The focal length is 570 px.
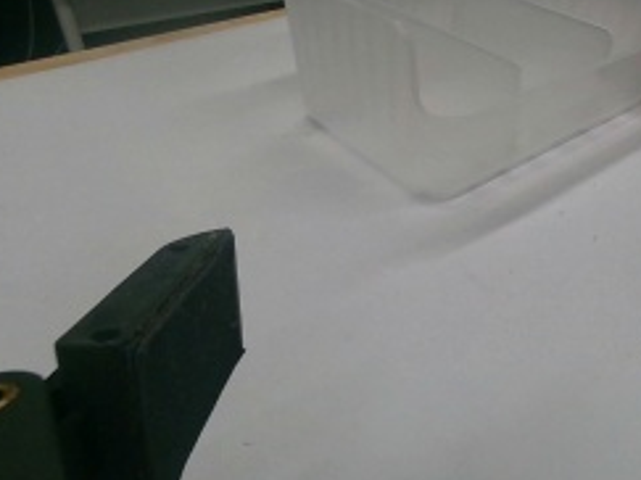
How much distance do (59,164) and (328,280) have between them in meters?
0.179

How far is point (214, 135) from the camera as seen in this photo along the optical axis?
1.163 feet

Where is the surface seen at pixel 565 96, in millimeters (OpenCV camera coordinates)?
(132, -78, 294)

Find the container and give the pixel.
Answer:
[481,40]

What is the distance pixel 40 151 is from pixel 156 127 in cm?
6.4

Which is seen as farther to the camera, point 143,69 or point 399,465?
point 143,69

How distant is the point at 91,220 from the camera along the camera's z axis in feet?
0.975

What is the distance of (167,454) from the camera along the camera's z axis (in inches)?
2.93

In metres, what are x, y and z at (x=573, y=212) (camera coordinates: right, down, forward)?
(0.131, -0.014, 0.282)

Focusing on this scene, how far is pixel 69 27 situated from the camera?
1598mm

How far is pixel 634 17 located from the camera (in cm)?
36.4

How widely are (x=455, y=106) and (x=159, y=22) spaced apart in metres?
1.658

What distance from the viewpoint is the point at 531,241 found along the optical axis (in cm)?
26.6

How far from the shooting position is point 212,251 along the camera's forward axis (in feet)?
0.295

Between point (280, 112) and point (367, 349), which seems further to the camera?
point (280, 112)

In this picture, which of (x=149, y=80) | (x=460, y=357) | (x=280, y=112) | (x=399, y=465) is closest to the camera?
(x=399, y=465)

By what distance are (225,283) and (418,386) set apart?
0.136m

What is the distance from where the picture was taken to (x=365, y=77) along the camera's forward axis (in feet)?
0.917
